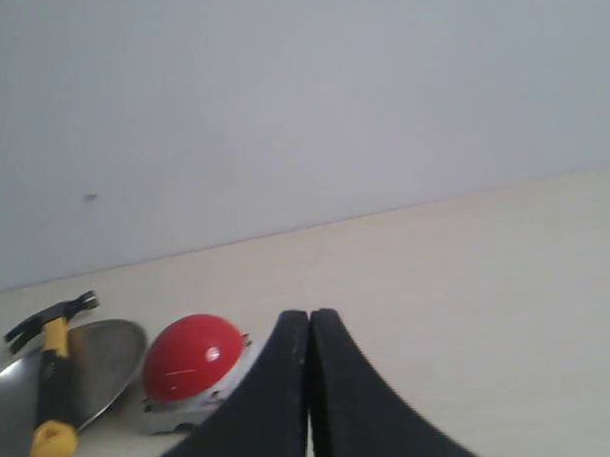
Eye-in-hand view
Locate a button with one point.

(190,356)

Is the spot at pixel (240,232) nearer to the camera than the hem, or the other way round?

Not in view

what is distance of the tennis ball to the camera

Tennis ball not found

